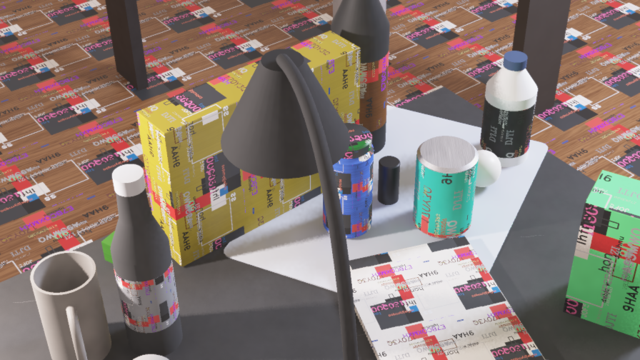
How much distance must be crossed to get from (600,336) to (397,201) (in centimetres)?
31.6

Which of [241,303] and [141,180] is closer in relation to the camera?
[141,180]

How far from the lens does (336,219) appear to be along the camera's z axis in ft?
2.459

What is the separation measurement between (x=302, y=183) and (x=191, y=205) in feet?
0.563

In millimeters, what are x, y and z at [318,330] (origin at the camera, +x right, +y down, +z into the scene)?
(-1, 169, 1081)

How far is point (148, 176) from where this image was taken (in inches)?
44.44

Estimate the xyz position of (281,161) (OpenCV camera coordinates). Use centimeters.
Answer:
(-3.5, -1.8, 89.4)

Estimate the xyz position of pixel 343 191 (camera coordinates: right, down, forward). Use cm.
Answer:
(2.8, 1.3, 114.7)

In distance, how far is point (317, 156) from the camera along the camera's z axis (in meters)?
0.762

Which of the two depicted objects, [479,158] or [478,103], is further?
[478,103]

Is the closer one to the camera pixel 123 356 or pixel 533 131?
pixel 123 356

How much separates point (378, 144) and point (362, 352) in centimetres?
36.9

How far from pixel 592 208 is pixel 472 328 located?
0.616 ft

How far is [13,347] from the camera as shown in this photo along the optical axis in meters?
1.066

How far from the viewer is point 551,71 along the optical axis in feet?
9.148

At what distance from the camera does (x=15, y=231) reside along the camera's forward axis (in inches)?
97.18

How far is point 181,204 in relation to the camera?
111.0 cm

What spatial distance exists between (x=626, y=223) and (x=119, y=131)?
2.045m

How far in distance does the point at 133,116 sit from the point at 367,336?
6.369 feet

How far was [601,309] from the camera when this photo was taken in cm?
106.8

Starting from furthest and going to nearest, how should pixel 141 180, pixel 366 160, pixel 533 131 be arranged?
1. pixel 533 131
2. pixel 366 160
3. pixel 141 180

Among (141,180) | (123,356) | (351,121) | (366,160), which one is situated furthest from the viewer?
(351,121)

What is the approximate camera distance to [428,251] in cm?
116.6
